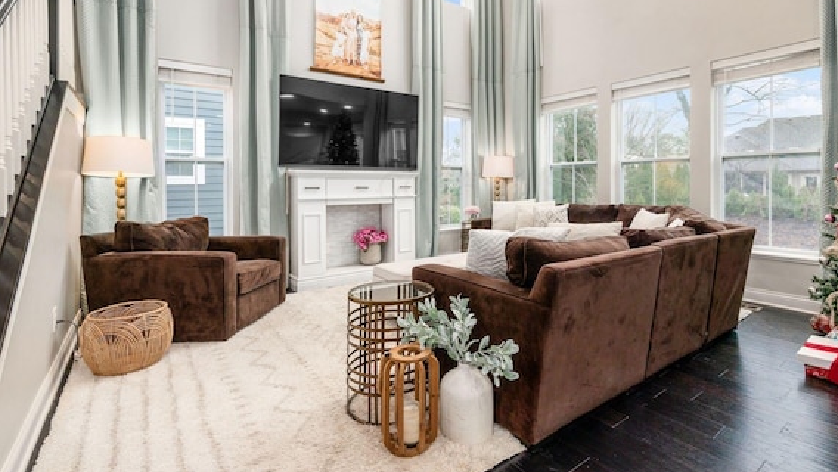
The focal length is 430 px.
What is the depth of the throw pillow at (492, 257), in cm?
208.4
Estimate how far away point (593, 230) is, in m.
2.486
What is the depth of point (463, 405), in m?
1.781
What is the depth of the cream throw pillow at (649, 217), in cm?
400.6
